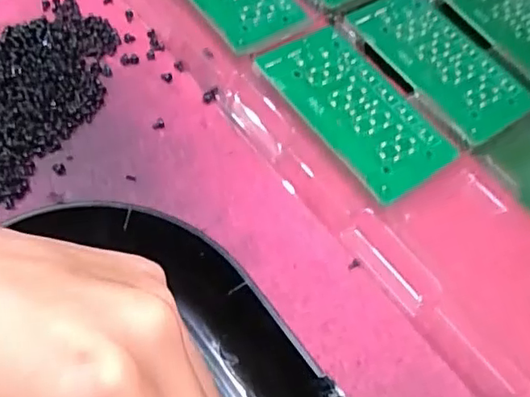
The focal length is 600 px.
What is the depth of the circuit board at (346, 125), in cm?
32.0
